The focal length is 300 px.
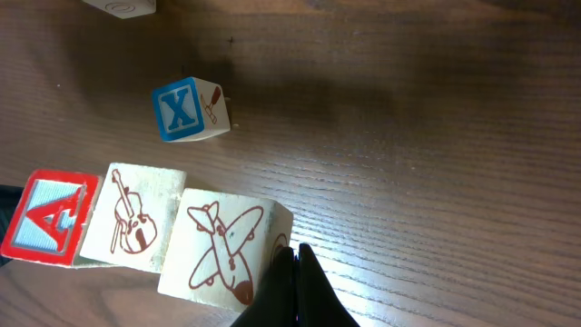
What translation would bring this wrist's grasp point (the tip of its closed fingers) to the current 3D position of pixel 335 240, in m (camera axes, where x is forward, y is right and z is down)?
(0.077, 0.028, 0.011)

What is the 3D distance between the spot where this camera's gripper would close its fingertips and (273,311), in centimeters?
3.8

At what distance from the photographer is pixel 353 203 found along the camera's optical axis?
0.167 m

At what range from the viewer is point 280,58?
0.561 ft

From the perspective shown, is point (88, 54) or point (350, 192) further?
point (88, 54)

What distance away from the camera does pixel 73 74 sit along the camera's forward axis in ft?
0.712

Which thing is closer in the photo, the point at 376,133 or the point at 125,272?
the point at 376,133

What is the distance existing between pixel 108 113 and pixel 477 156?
236 millimetres

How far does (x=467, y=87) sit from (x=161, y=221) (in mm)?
150

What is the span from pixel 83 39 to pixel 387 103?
217 millimetres

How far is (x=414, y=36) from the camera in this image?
5.91 inches

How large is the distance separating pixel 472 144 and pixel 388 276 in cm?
8.3

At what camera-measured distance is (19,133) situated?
0.239m

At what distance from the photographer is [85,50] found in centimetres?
21.2

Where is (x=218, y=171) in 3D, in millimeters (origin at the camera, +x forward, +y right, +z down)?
(190, -45, 6)

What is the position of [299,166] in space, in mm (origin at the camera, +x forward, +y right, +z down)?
(174, 7, 3)

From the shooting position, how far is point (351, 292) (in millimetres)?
172

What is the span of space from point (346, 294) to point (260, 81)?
0.136 meters

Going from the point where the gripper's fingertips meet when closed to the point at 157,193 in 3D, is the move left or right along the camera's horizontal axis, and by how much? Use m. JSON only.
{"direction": "left", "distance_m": 0.042}

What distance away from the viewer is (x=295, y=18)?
16.7 cm

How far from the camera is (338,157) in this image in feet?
0.548

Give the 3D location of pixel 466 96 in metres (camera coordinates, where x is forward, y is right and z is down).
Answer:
(0.146, 0.089, -0.033)

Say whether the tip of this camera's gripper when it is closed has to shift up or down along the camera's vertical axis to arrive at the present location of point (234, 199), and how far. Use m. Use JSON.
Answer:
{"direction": "up", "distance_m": 0.024}

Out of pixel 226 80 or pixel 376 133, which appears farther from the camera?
pixel 226 80

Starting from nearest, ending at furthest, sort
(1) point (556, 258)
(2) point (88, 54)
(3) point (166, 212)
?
(3) point (166, 212)
(1) point (556, 258)
(2) point (88, 54)

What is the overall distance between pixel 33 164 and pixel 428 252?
299 mm

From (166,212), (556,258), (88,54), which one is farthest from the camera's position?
(88,54)
